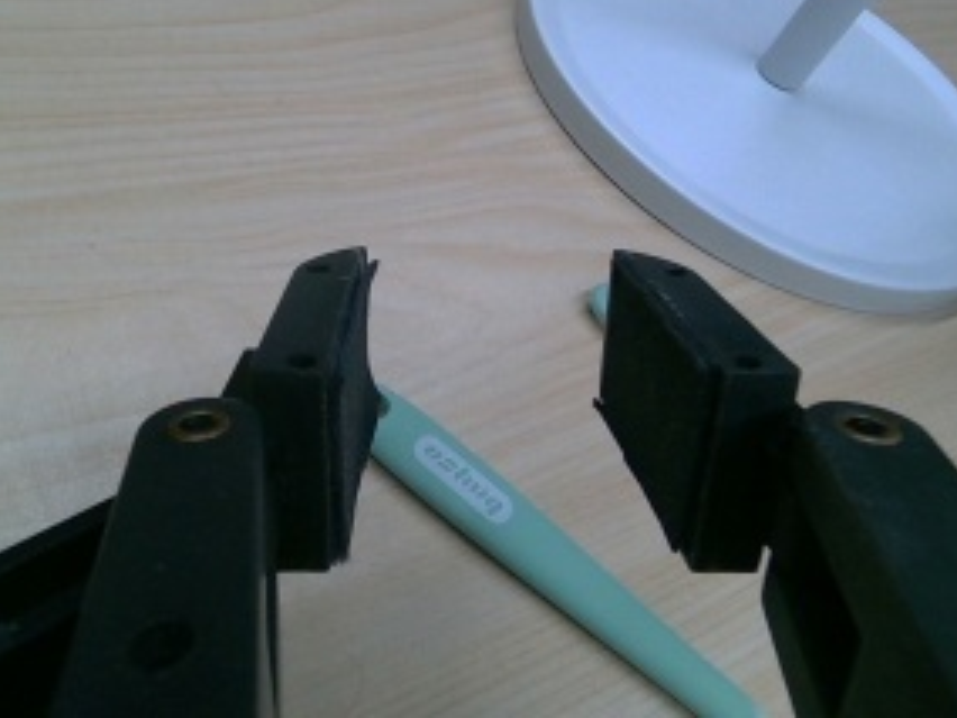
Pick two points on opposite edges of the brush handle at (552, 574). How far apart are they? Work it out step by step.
True span ≈ 1.2 cm
Edge pixels: (538, 592), (575, 547)
Span in pixels = √((575 - 538)² + (592 - 547)²) = 58 px
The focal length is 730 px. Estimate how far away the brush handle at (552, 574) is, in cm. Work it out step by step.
Distance = focal length × true span / span in pixels = 730 × 1.2 / 58 = 15.1 cm
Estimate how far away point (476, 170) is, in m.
0.220
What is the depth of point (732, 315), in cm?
9.0
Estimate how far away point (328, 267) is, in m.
0.103
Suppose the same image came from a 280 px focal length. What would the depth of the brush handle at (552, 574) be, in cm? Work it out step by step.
Distance = focal length × true span / span in pixels = 280 × 1.2 / 58 = 5.8 cm
